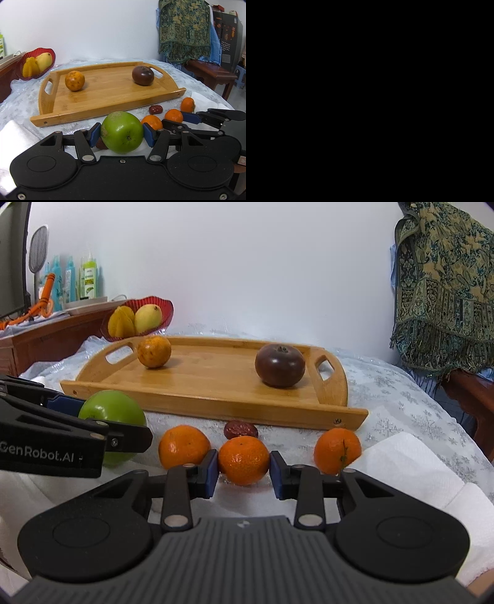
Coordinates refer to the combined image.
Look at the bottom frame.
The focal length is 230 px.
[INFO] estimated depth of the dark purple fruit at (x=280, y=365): 270 mm
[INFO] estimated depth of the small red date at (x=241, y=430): 199 mm
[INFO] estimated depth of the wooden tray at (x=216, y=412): 227 mm
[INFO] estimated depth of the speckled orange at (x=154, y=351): 308 mm
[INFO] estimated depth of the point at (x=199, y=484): 94 mm
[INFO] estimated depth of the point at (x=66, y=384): 239 mm
